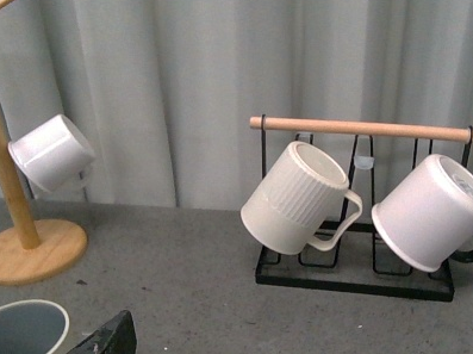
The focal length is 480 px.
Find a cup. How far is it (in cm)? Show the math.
Position in the image: (303, 186)
Edge pixels: (272, 250), (337, 162)
Apparent size = sqrt((337 - 272)^2 + (250 - 162)^2) = 109 px
True size ≈ 11.4 cm
Distance = focal length * true size / apparent size = 480 * 11.4 / 109 = 50.2 cm
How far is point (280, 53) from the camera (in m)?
0.589
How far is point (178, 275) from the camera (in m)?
0.561
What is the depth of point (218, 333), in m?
0.483
